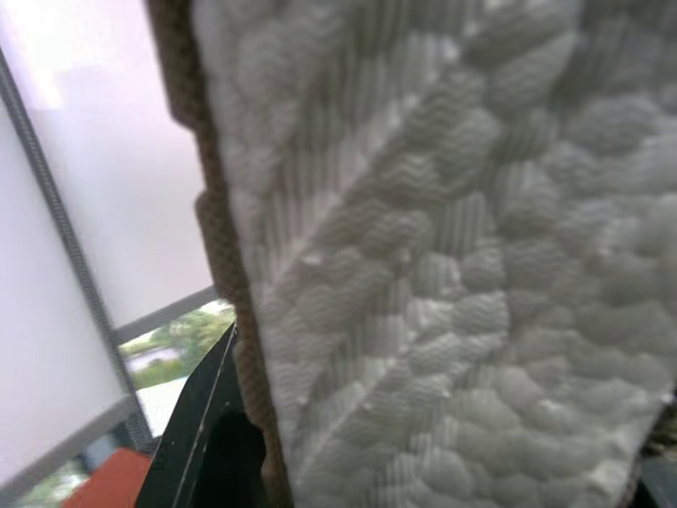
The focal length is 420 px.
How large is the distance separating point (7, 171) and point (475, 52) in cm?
72.8

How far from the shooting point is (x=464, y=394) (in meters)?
0.052

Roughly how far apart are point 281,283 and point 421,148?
0.021 m

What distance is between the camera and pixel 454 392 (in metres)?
0.053

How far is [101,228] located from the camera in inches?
26.73

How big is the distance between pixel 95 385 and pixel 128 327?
0.353 feet

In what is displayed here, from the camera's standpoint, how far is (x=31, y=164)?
23.77 inches

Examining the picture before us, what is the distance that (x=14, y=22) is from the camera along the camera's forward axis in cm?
56.9

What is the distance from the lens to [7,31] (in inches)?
22.35

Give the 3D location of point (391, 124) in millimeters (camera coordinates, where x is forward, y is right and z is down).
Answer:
(40, 5, -12)

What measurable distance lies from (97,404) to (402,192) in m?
0.778

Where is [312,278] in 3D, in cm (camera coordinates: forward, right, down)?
(4.7, -0.3, 0.3)

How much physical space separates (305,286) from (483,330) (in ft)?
0.072

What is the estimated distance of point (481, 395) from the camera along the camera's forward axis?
52 millimetres

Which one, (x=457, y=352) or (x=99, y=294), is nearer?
(x=457, y=352)

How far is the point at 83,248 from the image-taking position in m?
0.660

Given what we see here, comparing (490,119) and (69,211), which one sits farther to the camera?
(69,211)

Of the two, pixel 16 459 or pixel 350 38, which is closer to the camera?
pixel 350 38

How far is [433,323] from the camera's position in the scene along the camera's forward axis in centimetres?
4.8

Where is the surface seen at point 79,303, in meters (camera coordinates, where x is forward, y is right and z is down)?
(0.648, -0.413, 0.083)
